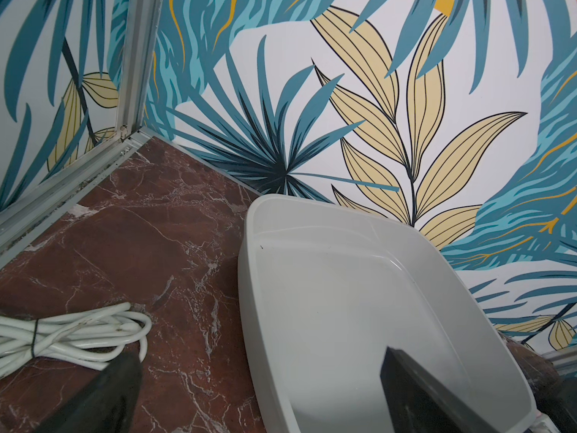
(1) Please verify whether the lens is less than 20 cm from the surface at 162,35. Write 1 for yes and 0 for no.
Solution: 0
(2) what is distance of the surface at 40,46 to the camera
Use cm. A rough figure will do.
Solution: 25 cm from the camera.
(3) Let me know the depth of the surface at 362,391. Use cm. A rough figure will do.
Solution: It's 36 cm away.
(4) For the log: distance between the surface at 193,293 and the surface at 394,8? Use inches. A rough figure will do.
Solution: About 18 in, straight-line.
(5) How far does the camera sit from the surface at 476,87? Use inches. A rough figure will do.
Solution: Somewhere near 17 in.
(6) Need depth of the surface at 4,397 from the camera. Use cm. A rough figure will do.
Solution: 18 cm from the camera.
